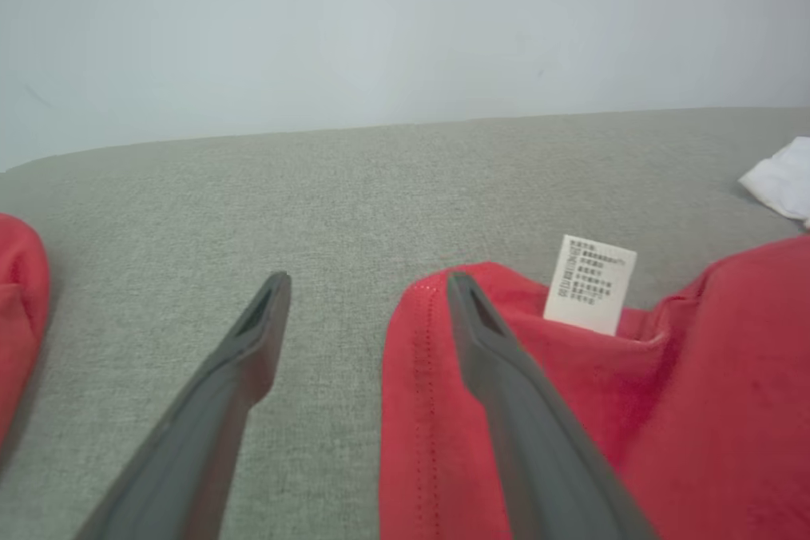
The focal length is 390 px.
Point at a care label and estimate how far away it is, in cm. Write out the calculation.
Location: (596, 264)
Endpoints: (579, 326), (601, 243)
Size in the image = sqrt((601 - 579)^2 + (326 - 243)^2) = 86 px
True size: about 3.0 cm
Distance from the camera = focal length * true size / size in the image = 390 * 3.0 / 86 = 13.6 cm
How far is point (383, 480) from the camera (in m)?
0.120
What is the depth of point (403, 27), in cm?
40.7
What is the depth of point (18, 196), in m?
0.284
